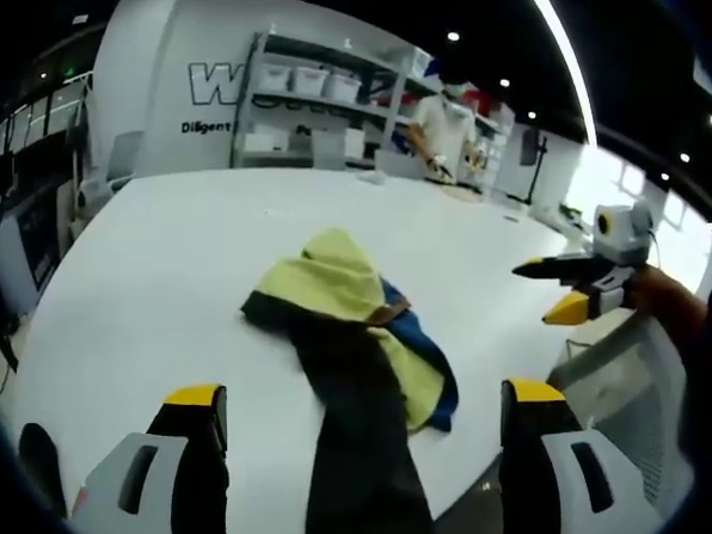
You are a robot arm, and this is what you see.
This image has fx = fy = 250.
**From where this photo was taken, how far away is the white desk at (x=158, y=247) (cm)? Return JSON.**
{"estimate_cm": 33.7}

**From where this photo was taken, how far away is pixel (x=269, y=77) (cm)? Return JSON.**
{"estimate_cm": 159.2}

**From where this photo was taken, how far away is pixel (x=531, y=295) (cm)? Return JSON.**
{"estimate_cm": 44.8}

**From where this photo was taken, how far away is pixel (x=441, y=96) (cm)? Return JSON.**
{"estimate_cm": 142.3}

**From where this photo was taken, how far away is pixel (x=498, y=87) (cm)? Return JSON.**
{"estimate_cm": 338.0}

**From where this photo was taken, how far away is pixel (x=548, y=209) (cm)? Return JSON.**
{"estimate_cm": 295.8}

